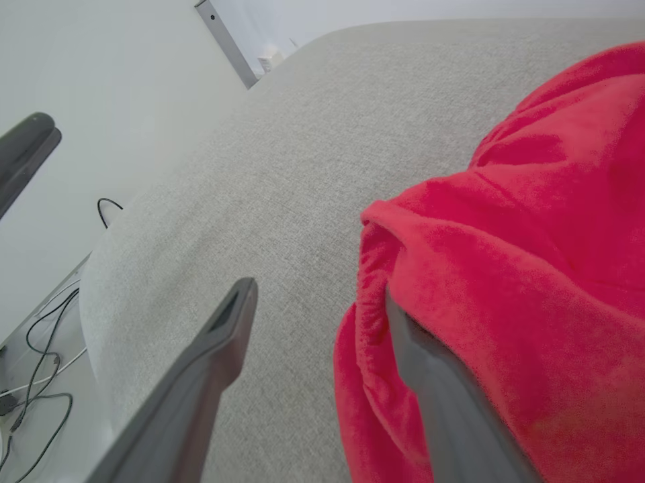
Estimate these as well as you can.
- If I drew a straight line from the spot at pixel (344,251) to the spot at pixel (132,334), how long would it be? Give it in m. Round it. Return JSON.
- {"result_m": 0.16}
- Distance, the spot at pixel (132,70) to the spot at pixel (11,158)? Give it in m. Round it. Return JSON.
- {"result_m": 0.87}
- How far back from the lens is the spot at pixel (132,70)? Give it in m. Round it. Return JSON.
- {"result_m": 0.84}
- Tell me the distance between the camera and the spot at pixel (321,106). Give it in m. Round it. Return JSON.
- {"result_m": 0.28}
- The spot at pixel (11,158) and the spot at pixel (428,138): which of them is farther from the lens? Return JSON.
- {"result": "spot at pixel (428,138)"}
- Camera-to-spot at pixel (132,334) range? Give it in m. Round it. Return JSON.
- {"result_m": 0.22}
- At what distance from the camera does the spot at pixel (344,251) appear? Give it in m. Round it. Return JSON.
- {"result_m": 0.18}
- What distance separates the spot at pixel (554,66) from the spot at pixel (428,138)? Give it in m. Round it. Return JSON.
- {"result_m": 0.09}
